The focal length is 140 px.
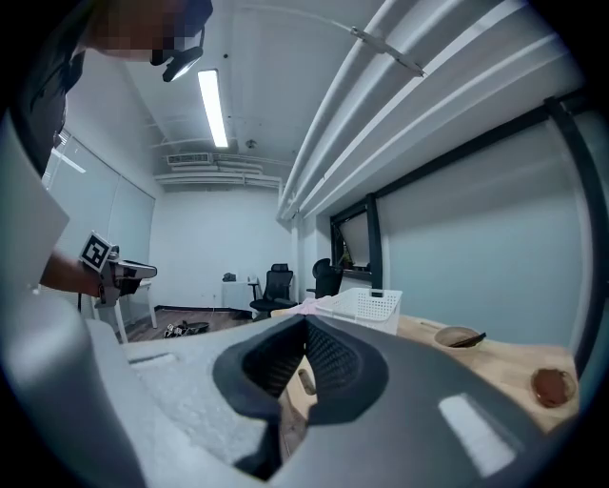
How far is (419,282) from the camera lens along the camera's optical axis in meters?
1.014

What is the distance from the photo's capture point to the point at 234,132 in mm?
2010

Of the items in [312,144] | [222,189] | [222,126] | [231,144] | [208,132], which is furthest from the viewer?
[222,189]

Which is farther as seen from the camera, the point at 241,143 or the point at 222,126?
the point at 241,143

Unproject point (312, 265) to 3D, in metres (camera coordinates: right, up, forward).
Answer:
(0.137, -0.408, 2.477)

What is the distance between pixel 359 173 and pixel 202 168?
112.52 inches

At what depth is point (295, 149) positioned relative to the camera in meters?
2.591

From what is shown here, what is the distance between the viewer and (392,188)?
48.13 inches

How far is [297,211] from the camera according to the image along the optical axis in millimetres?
2785

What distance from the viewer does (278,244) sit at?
3238 millimetres

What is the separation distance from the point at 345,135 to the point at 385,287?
144.7 centimetres

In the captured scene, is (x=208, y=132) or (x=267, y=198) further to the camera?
(x=267, y=198)

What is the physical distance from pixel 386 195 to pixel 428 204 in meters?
0.488

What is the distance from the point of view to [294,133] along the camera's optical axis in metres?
2.190

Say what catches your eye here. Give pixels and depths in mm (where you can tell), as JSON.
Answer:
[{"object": "basket", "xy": [367, 306], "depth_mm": 674}, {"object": "bowl", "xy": [458, 335]}]

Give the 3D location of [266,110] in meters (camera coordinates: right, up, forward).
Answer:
(-0.569, 1.986, 1.676)

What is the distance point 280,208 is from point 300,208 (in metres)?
0.399

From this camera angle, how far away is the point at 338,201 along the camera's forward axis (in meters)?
1.714
